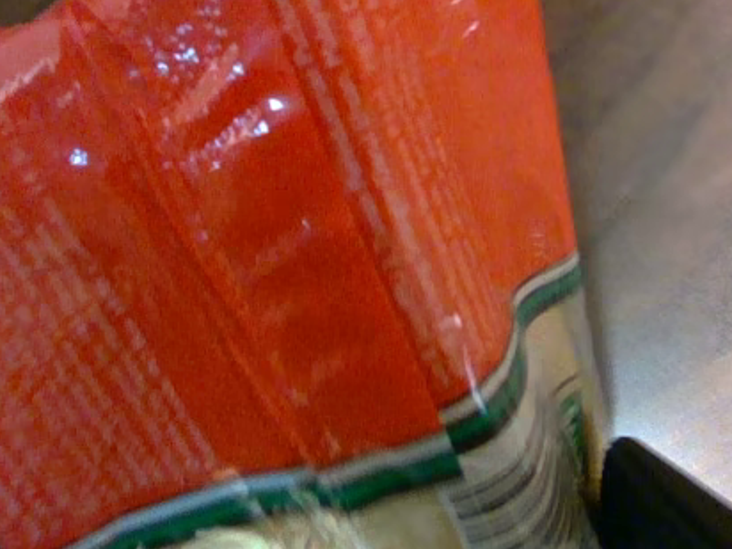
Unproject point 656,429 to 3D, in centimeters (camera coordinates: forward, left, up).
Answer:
(9.8, -5.0, -2.7)

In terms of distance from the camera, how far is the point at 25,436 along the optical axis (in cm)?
6.1

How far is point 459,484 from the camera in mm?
66

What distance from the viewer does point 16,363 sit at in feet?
0.194

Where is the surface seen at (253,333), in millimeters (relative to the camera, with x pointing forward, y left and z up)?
(61, 12, -6)

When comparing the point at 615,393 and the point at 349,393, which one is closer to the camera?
the point at 349,393

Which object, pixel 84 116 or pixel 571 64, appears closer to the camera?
pixel 84 116

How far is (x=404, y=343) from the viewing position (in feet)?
0.204

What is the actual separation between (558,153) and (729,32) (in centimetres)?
2.8

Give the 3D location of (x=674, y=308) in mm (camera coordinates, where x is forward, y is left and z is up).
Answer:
(91, -49, -5)

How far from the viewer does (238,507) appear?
6.6cm

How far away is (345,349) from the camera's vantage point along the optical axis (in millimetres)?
62

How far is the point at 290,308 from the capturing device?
0.198 feet

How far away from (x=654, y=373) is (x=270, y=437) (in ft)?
0.218

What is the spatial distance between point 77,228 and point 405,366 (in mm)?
36

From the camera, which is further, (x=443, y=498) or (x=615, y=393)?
(x=615, y=393)

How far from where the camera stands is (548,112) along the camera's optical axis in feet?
0.254

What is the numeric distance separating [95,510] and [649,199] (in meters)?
0.084

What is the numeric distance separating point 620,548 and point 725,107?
0.064 meters

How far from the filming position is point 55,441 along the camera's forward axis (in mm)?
62

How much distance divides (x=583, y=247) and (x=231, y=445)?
0.191 feet
